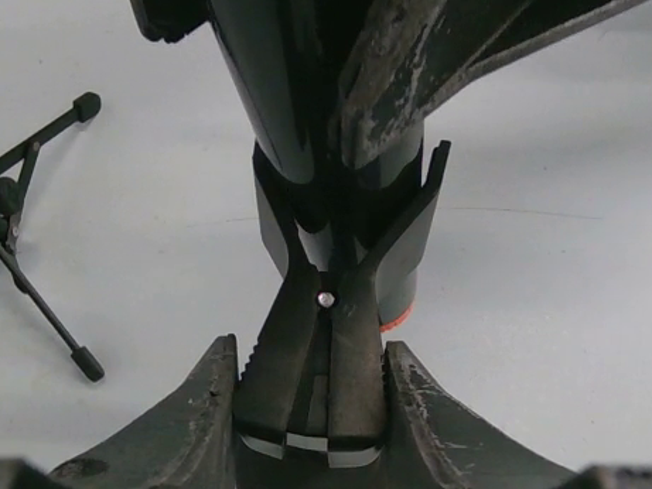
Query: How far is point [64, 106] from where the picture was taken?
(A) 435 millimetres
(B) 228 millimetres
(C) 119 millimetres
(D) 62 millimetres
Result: A
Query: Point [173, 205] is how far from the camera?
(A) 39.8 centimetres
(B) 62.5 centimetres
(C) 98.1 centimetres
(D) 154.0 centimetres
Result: A
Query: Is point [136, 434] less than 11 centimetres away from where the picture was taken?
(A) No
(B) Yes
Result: B
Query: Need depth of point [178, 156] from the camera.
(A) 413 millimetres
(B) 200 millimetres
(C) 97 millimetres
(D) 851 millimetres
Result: A
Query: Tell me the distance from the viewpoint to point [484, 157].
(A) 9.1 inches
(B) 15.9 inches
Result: B
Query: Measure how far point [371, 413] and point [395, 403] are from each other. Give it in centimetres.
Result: 0.9 centimetres
